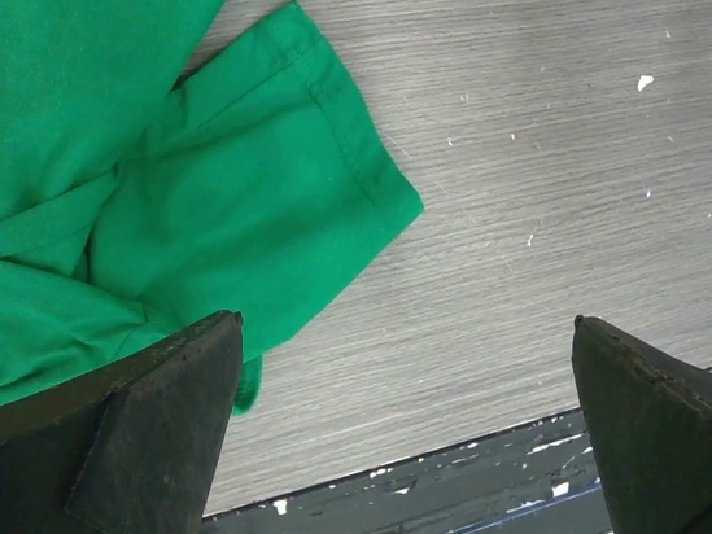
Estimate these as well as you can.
- How far is point (23, 468) from where the picture was taken?
- around 7.1 centimeters
- Find the depth of point (223, 393).
- around 13.9 centimeters
- Tell me the distance between the camera and point (393, 110).
- around 26.7 centimeters
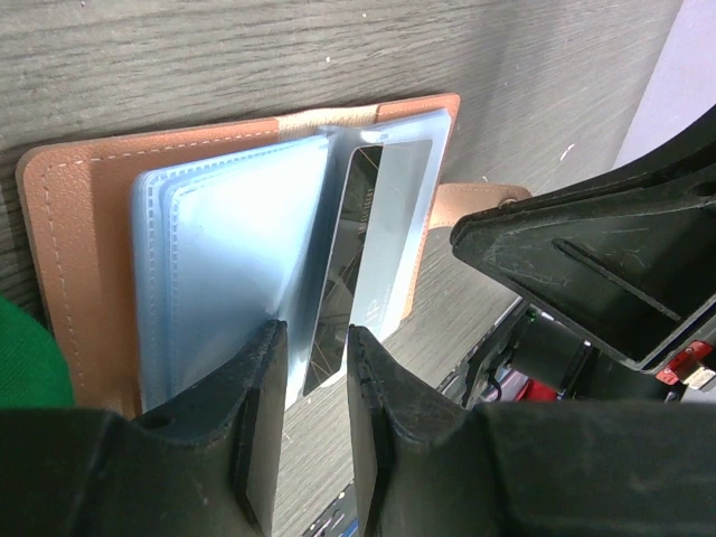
- How far is point (529, 57) from where the picture was taken?
- around 24.9 centimeters
- Find the depth of point (128, 150).
- around 9.0 centimeters
- Tell me the distance between the camera and point (601, 393).
- around 43.7 centimeters
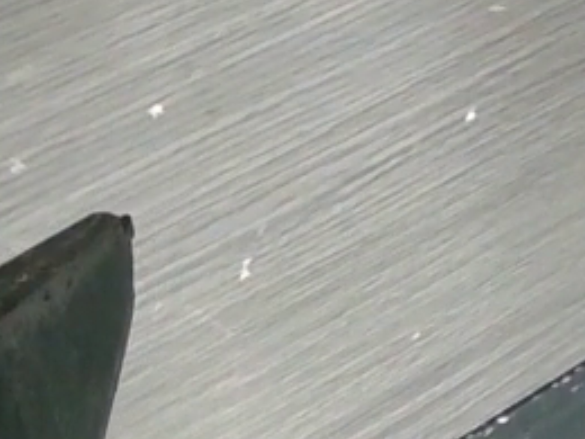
- How far is point (435, 260) from where the picture was taken?
- around 30.6 centimeters
- Find the depth of point (268, 253).
- around 27.8 centimeters
- Tell me the distance between the camera and point (473, 79).
- around 27.6 centimeters
